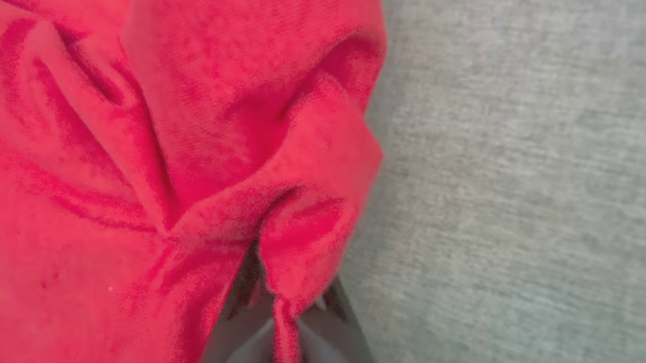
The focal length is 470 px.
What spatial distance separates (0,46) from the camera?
0.136 m

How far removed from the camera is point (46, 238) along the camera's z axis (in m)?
0.132

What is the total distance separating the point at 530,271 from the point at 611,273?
0.045 ft

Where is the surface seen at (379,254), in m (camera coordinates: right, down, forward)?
(0.013, 0.017, 0.110)

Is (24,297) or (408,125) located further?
(24,297)

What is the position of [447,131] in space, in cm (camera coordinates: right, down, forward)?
(2.7, -1.1, 10.7)

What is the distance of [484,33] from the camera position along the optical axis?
10.8cm

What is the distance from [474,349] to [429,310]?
1.2cm

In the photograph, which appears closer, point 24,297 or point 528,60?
point 528,60

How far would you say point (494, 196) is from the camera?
102mm

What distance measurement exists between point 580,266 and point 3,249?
6.18 inches

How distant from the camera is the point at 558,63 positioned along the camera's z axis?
0.334ft

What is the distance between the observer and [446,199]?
10.6 centimetres

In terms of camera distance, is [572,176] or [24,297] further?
[24,297]

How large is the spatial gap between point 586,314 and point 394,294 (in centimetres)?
3.7

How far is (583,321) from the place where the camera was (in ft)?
0.310

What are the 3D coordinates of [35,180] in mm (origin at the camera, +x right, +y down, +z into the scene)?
(-88, -1, 136)

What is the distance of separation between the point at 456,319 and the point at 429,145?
38 mm

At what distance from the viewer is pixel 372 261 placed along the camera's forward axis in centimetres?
11.0

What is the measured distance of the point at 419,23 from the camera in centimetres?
11.3

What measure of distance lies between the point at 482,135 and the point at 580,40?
0.026 metres
